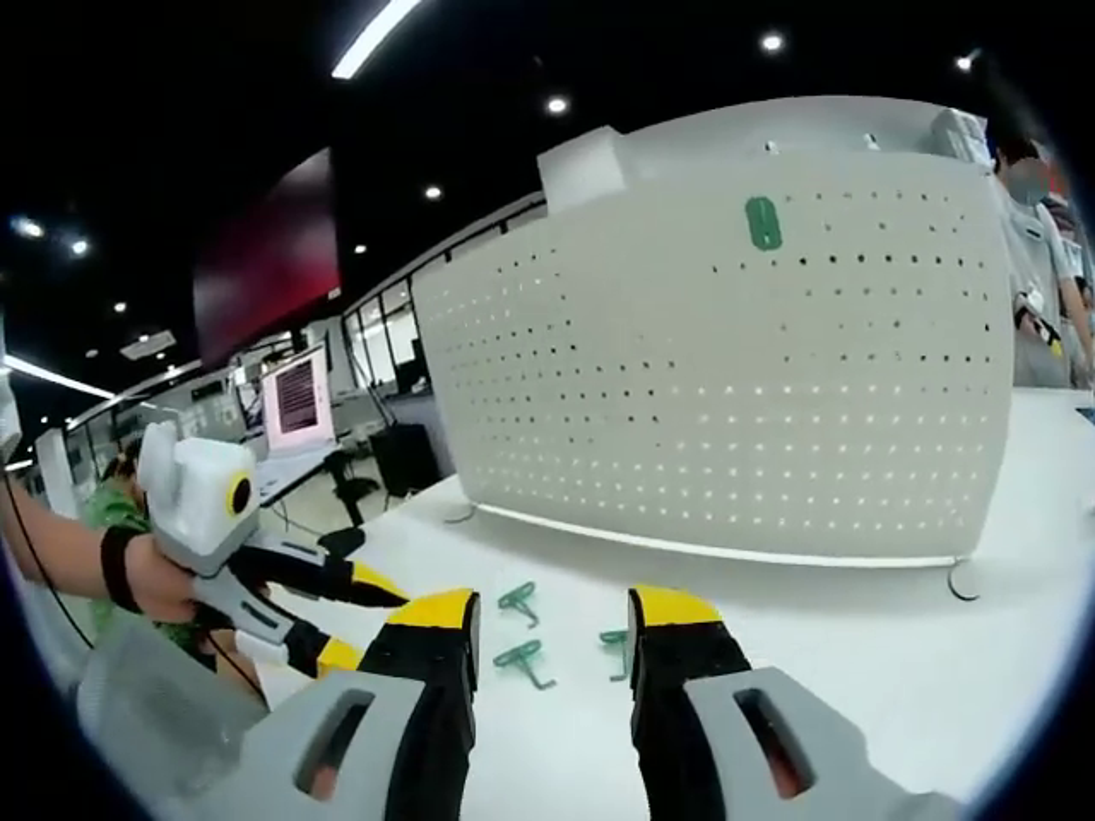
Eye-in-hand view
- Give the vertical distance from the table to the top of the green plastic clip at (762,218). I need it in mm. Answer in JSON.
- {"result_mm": 334}
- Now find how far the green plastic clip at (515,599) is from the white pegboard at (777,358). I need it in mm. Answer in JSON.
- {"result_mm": 331}
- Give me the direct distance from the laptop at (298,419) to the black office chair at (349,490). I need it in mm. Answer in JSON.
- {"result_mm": 238}
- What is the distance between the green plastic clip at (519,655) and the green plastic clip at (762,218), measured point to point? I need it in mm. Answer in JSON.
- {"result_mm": 406}
